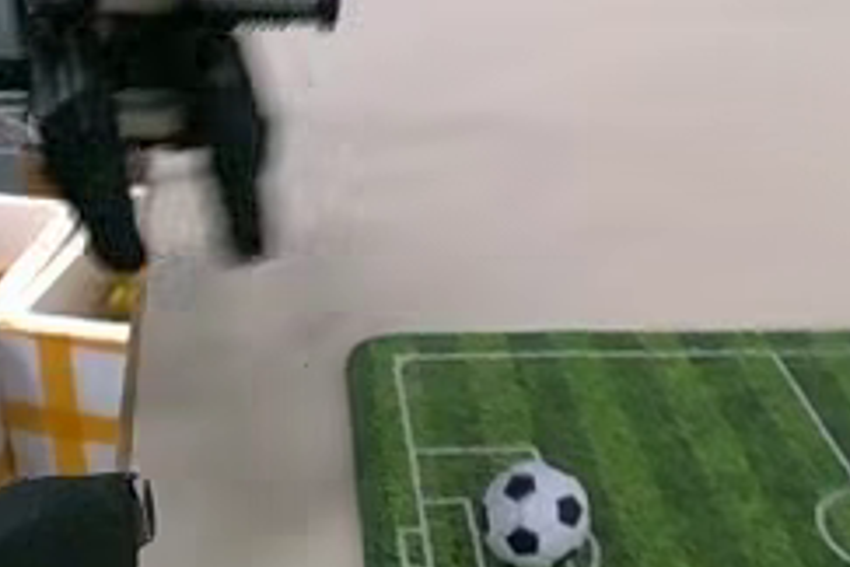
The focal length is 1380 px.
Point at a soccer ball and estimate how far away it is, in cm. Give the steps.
Pixel: (536, 509)
Opposite edges: (484, 518), (589, 518)
Span in pixels = 589 - 484 = 105 px
Actual span ≈ 2.2 cm
Distance = focal length * actual span / span in pixels = 1380 * 2.2 / 105 = 28.9 cm
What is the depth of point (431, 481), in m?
0.315
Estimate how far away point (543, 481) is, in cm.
28.4
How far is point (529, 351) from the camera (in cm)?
37.5
